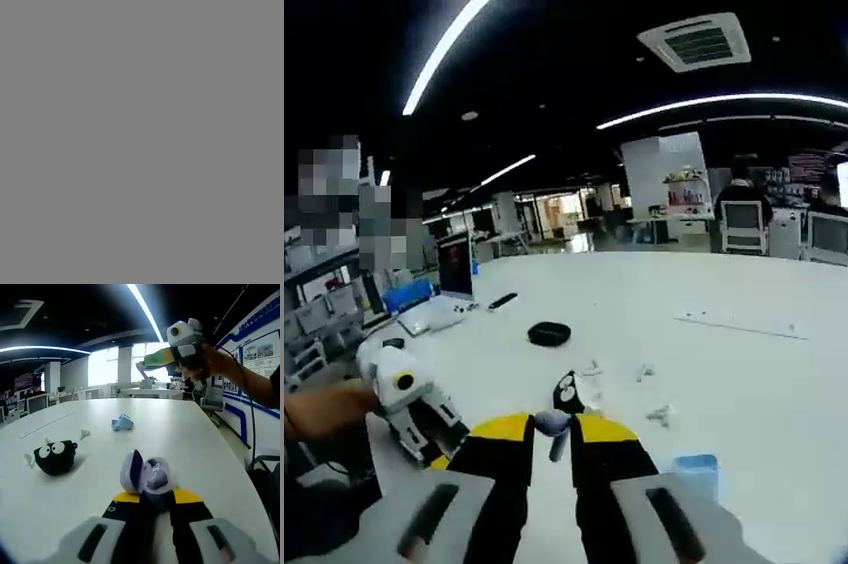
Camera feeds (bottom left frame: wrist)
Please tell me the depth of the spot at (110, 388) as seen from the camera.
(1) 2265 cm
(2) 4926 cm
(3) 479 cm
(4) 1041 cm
3
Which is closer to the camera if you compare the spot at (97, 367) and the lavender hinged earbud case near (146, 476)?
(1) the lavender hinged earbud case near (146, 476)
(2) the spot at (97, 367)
1
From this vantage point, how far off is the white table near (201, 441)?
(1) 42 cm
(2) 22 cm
2
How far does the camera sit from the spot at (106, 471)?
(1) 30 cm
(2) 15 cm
2
